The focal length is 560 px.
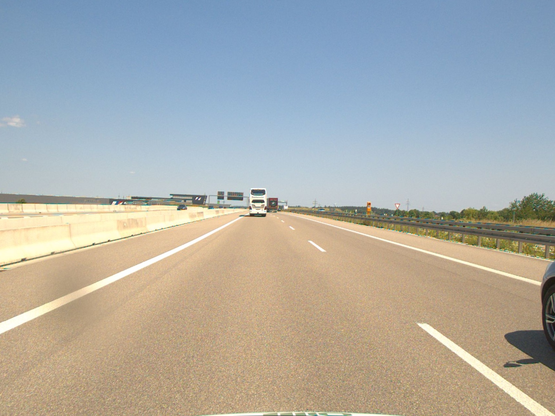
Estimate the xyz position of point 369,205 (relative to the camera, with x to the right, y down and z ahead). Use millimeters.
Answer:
(8940, -197, 54104)

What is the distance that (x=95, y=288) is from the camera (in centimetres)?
1030

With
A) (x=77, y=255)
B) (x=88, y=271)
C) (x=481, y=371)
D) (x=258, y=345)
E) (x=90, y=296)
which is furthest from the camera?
(x=77, y=255)

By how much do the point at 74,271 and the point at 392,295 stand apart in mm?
7220

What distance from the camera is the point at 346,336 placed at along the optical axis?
22.0ft

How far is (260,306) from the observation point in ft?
28.5

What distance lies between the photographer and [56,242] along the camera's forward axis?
17025mm

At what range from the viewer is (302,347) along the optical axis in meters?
6.15

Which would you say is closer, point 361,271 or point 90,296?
point 90,296

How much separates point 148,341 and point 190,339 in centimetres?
47

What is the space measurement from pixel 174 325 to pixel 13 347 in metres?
1.90

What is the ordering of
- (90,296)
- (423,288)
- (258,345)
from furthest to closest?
(423,288)
(90,296)
(258,345)

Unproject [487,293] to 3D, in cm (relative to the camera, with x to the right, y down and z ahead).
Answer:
(387, 149, 1031)

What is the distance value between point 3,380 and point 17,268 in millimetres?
9189

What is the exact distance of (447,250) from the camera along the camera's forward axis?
20924 millimetres

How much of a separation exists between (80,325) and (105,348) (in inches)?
54.7

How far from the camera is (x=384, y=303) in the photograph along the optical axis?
8953mm

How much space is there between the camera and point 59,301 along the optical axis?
8.91m

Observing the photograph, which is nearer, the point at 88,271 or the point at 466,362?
the point at 466,362

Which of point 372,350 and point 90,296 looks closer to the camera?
point 372,350

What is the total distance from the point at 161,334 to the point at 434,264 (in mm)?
10518

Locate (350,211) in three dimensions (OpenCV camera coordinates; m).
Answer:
(8.95, 0.42, 68.15)

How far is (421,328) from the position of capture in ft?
23.7
